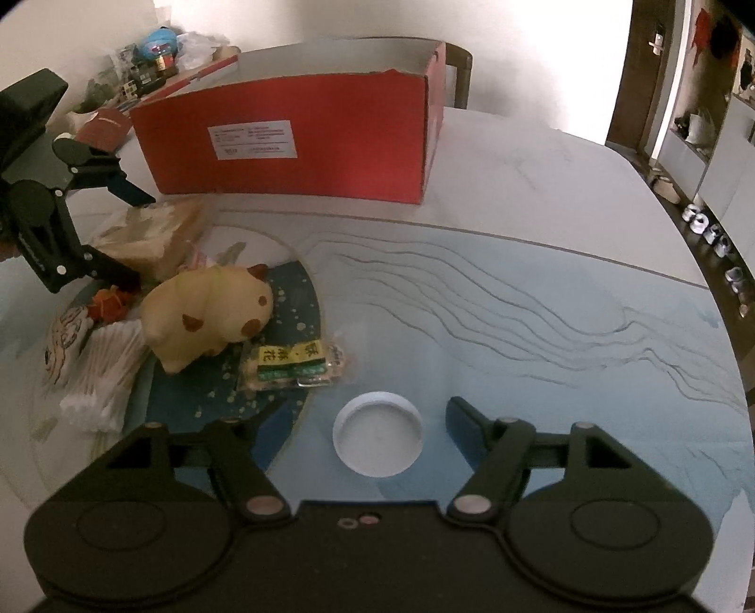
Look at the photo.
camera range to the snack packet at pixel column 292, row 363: 16.6 centimetres
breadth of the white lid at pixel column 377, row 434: 3.9 centimetres
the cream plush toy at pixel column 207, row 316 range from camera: 16.4 centimetres
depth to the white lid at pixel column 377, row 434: 14.3 centimetres
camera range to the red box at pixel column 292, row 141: 24.3 centimetres
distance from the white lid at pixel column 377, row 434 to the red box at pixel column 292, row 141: 22.2 centimetres
